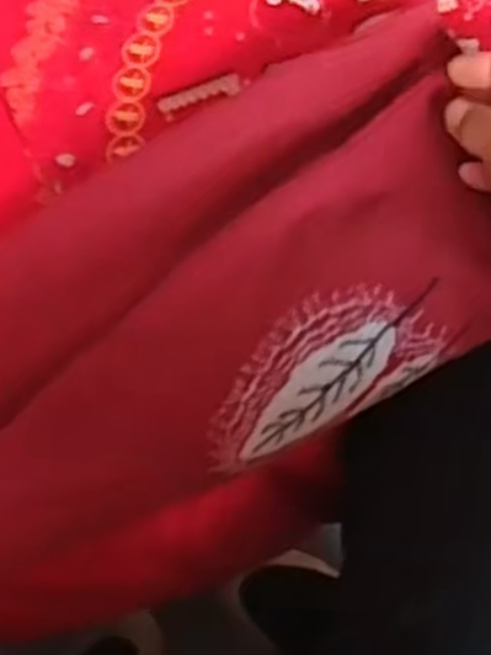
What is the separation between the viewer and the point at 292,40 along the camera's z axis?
538 millimetres

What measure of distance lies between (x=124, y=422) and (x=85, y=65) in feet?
0.693

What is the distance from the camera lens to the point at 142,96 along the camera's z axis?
533mm

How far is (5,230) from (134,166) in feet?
0.226

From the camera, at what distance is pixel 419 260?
453 millimetres

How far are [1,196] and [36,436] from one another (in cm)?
14.1

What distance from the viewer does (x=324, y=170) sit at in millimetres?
476

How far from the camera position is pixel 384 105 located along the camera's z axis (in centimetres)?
48.9

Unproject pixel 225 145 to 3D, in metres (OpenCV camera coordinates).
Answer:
(-0.009, -0.088, 0.483)

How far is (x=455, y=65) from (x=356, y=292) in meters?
0.121

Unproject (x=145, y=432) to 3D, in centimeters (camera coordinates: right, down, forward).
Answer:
(-4.7, 5.1, 45.9)

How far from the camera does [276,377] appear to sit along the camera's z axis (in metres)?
0.441

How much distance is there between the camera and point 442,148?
476 mm

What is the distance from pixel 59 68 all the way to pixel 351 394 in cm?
24.8

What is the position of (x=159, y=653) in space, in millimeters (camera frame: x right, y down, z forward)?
(-80, 303, 879)

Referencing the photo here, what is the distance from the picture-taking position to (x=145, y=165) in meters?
0.479

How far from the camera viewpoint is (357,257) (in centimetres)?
45.7
